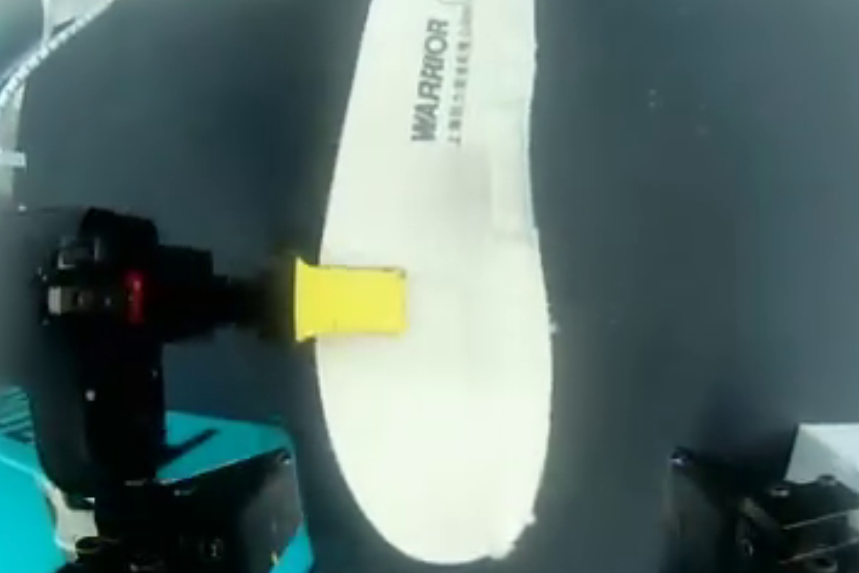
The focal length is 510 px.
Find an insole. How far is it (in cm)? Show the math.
Position in the image: (428, 241)
Endpoints: (321, 247), (540, 253)
Size in the image = √((540 − 321)² + (253 − 247)²) = 219 px
True size ≈ 7.7 cm
Distance = focal length × true size ÷ size in the image = 510 × 7.7 ÷ 219 = 17.9 cm
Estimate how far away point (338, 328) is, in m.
0.160
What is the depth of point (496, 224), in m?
0.177
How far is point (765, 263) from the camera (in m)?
0.322
